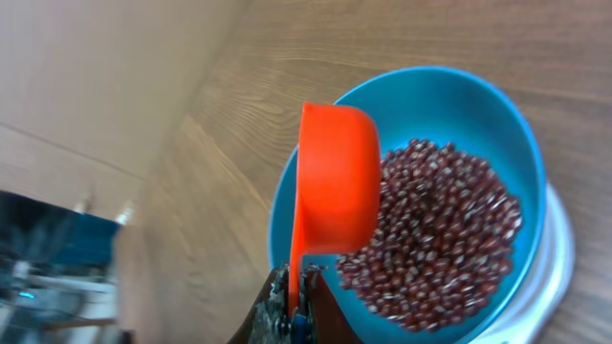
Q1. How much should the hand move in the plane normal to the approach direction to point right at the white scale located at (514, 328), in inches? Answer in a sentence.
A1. To line the gripper up with the white scale located at (514, 328) in its own frame, it should move 4.6 in right and 3.1 in down.

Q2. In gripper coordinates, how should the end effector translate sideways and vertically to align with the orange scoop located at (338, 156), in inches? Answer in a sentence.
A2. The sideways and vertical offset from the gripper's axis to the orange scoop located at (338, 156) is 0.5 in right and 1.3 in up.

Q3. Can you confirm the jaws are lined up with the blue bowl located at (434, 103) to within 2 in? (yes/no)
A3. No.

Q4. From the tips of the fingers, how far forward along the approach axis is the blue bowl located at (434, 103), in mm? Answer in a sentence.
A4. The gripper's remaining advance to be level with the blue bowl located at (434, 103) is 127 mm.

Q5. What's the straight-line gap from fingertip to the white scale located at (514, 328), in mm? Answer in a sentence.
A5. The white scale located at (514, 328) sits 148 mm from the gripper's fingertips.

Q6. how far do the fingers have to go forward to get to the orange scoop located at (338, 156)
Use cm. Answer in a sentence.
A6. The fingertips would draw even with the orange scoop located at (338, 156) after a forward move of 2.4 cm.

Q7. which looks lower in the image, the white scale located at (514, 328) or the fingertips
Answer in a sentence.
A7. The white scale located at (514, 328) is lower in the image.

